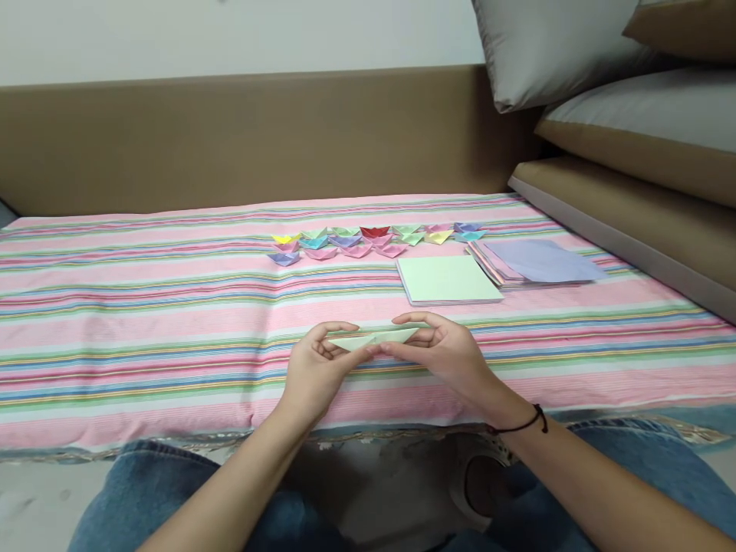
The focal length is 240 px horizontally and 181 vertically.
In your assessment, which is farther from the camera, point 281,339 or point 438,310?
point 438,310

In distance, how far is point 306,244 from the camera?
520mm

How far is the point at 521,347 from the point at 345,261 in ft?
1.062

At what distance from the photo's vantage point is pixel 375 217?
587mm

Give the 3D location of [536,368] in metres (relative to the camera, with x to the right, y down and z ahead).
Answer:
(0.200, 0.147, 0.317)

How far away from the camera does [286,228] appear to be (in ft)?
1.853

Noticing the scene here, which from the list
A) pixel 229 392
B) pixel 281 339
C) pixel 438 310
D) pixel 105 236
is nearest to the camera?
pixel 229 392

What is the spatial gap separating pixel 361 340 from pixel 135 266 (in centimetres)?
51.7

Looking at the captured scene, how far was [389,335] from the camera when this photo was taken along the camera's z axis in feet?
0.856

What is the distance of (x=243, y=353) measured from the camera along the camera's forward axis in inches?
12.87

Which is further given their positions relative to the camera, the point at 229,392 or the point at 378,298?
the point at 378,298

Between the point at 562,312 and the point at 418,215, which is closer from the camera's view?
the point at 562,312

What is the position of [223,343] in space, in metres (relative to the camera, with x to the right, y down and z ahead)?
(-0.208, 0.129, 0.332)

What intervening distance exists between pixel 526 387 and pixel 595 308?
0.220 meters

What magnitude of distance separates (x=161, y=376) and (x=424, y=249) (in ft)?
1.692

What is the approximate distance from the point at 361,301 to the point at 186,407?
29.1 centimetres

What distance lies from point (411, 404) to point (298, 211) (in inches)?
23.56

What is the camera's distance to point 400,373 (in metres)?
0.315

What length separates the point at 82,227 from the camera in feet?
1.937

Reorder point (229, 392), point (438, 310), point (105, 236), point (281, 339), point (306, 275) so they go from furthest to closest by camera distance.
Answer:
point (105, 236), point (306, 275), point (438, 310), point (281, 339), point (229, 392)

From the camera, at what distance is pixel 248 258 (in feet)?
1.578

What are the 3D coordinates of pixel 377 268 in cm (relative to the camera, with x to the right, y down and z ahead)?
(1.8, -1.9, 48.1)

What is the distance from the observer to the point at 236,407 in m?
0.282
